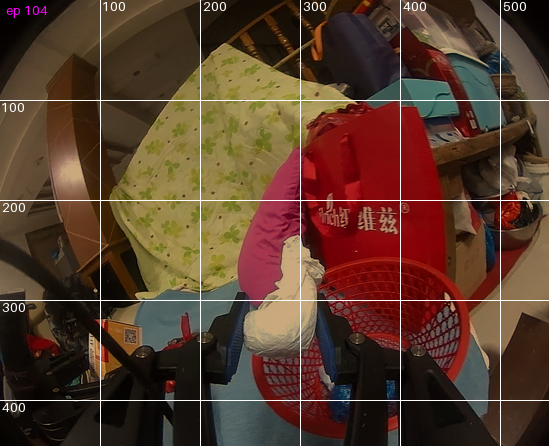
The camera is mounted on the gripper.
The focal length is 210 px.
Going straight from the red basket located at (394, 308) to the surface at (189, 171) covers 1175 millimetres.
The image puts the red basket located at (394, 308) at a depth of 275 millimetres.
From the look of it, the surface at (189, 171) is 1085 millimetres from the camera.
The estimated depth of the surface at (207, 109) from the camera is 1025 millimetres.
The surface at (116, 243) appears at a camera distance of 1011 millimetres.
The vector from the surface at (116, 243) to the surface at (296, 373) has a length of 1281 millimetres.
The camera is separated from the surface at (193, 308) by 749 millimetres.
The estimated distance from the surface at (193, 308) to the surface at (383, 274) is 710 millimetres.
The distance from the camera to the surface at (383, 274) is 274 millimetres.
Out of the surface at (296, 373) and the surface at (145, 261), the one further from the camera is the surface at (145, 261).
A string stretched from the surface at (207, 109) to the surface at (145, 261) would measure 1008 millimetres.
